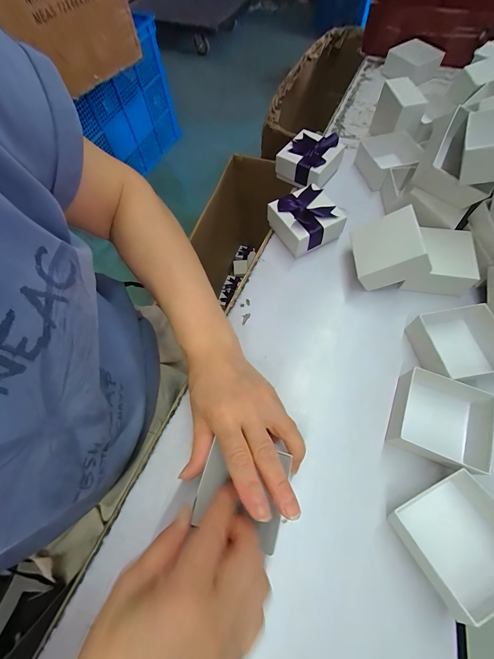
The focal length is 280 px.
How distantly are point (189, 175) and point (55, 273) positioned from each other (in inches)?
84.80

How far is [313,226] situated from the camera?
0.33m

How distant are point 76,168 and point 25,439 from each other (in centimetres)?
18.7

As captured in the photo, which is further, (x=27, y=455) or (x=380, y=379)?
(x=380, y=379)

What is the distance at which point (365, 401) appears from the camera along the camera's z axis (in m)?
0.28

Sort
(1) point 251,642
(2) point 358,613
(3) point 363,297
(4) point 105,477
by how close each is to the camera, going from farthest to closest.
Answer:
(3) point 363,297
(4) point 105,477
(2) point 358,613
(1) point 251,642

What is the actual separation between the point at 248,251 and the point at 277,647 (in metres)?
1.19

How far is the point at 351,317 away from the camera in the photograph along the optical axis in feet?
1.03

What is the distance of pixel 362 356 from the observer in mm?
297

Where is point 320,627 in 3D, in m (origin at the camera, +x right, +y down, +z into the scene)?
(0.055, 0.223, 0.211)

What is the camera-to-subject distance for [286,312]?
1.070 ft

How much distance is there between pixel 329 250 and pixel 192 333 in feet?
0.72

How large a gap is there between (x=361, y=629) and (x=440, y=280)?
31.6cm

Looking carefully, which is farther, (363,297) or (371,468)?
(363,297)

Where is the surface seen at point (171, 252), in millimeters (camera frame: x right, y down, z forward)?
(-74, -75, 273)

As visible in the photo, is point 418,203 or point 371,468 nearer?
point 371,468

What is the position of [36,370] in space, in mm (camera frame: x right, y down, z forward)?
(-119, 23, 158)

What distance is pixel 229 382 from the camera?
23.2cm

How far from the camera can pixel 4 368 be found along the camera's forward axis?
0.14m

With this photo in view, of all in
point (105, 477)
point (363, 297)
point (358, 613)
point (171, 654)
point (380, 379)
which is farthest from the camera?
point (363, 297)

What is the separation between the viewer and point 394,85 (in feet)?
1.31

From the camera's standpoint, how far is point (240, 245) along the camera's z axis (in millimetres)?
1256

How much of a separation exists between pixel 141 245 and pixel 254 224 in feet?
2.98
